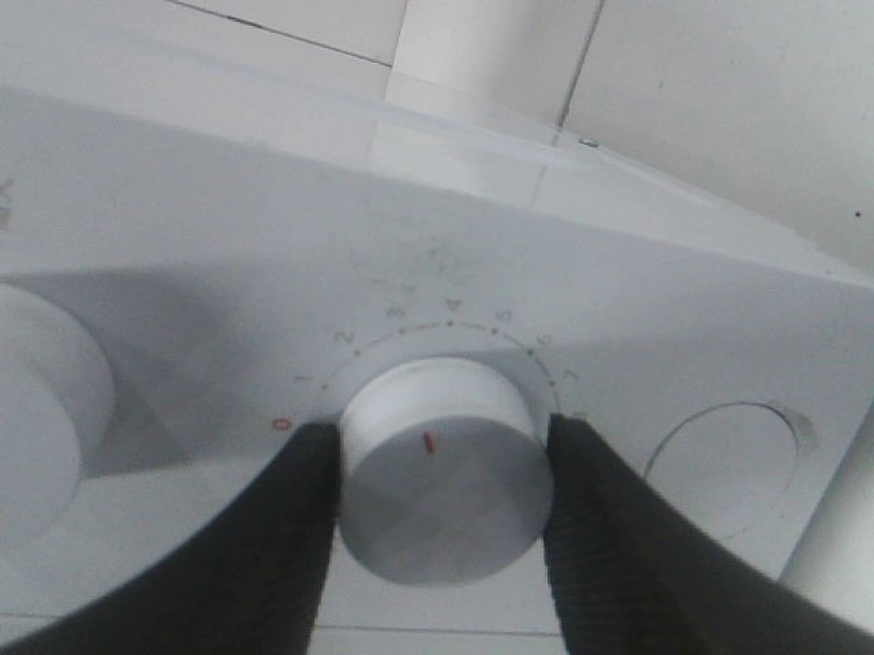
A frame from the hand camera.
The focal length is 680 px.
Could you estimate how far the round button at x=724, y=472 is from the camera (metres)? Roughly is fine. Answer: 0.14 metres
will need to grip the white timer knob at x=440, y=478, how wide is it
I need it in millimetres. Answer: 33 millimetres
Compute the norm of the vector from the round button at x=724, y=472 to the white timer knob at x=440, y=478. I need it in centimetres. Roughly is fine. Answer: 7 centimetres
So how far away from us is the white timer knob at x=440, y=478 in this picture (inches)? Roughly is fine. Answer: 4 inches
